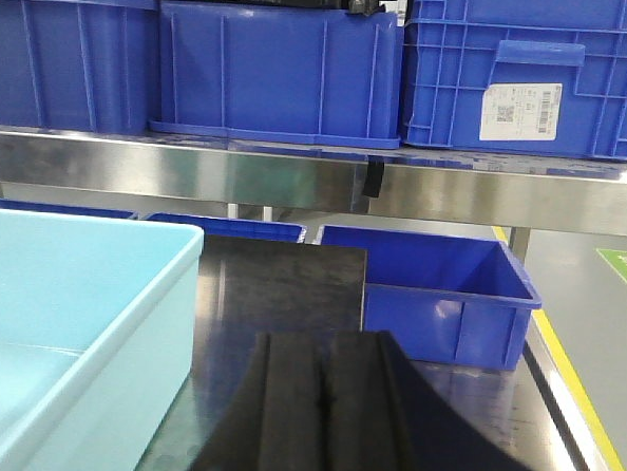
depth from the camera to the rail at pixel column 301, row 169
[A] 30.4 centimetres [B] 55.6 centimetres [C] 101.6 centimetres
B
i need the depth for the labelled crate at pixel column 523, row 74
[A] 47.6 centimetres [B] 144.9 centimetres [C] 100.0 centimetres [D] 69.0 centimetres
D
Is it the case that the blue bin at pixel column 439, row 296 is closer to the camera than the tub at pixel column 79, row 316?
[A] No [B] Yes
A
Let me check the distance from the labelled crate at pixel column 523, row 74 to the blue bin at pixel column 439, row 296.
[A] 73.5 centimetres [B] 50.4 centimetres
B
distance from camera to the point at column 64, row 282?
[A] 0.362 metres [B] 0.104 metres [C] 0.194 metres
A
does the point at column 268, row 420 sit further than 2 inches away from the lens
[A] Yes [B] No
A
